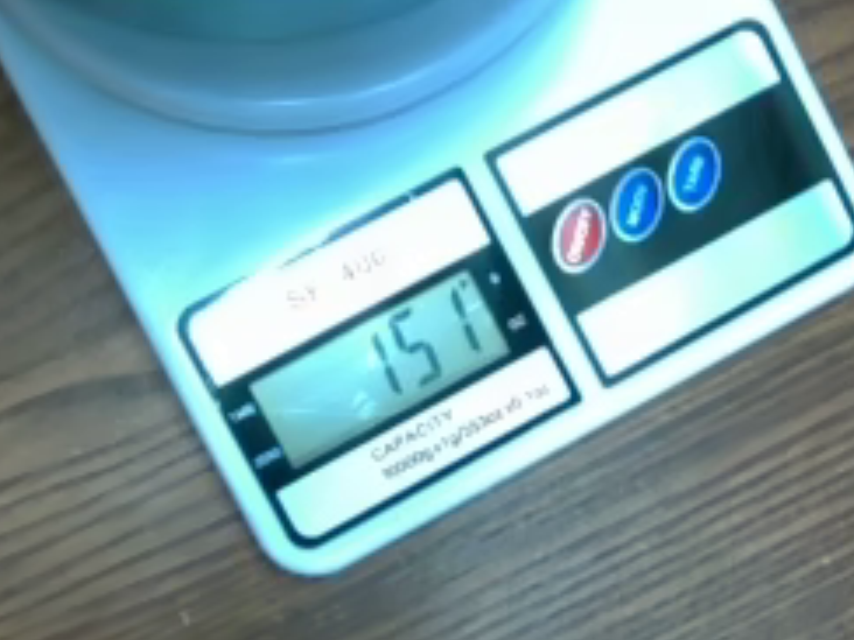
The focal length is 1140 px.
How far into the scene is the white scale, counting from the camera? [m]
0.237 meters
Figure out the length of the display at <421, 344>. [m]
0.052 meters
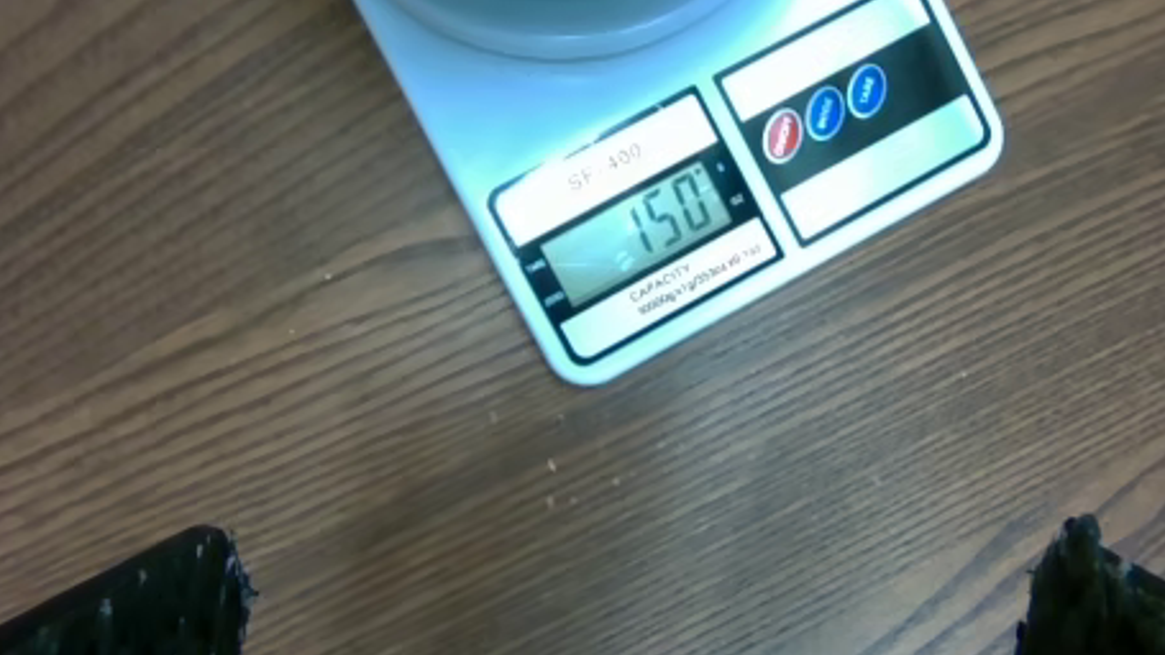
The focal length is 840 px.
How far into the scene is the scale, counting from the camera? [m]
0.237 meters
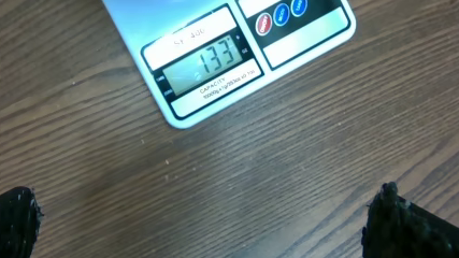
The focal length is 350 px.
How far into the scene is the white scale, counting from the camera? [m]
0.237 meters
